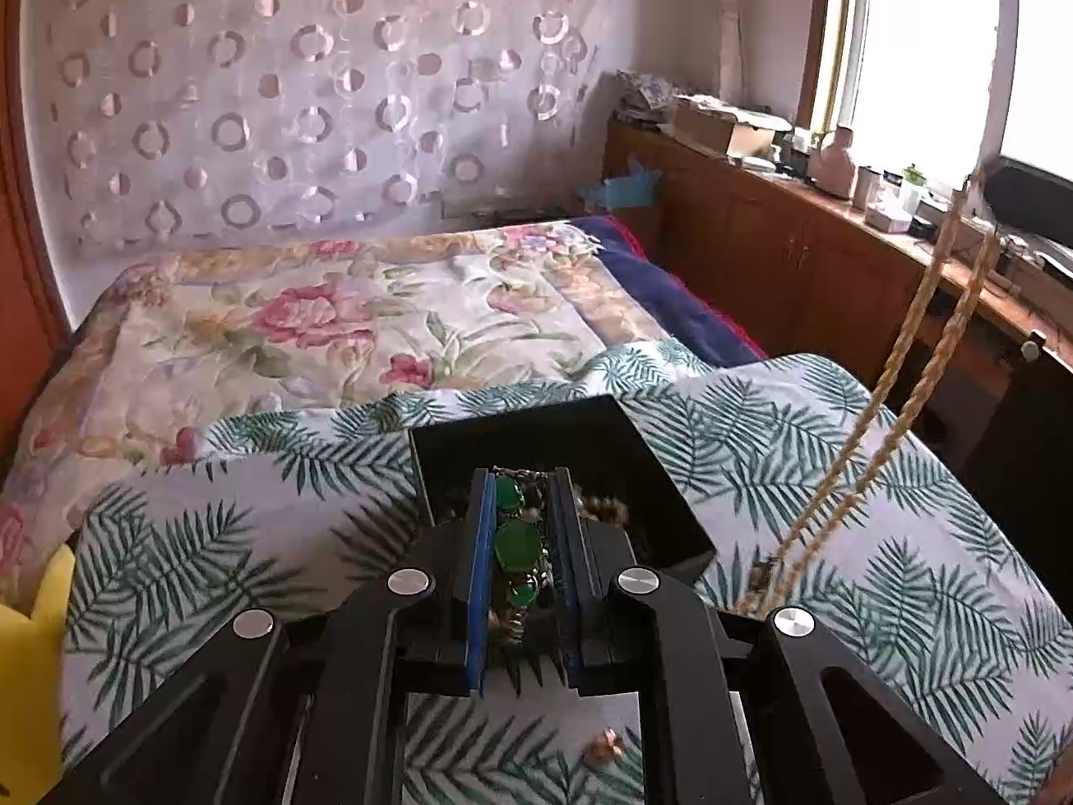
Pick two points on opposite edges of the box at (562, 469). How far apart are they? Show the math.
Physical span ≈ 15.4 cm
Opposite edges: (409, 433), (683, 498)
Span in pixels = sqrt((683 - 409)^2 + (498 - 433)^2) = 282 px
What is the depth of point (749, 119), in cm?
151.7
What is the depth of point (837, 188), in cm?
138.2
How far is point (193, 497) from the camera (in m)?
0.28
